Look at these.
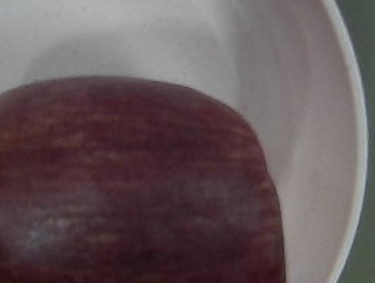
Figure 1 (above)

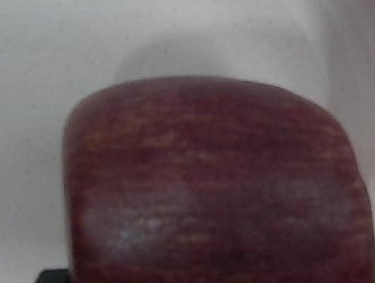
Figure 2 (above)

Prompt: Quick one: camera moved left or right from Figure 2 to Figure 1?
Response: right

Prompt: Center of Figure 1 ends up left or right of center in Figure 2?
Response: right

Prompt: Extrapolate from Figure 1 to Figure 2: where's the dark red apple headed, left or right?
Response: right

